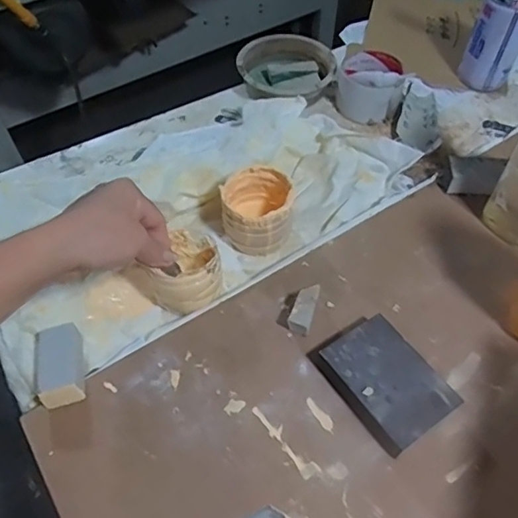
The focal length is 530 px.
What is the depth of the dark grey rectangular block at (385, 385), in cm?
43.7
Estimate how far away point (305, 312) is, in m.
0.468
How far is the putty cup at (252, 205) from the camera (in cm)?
53.3
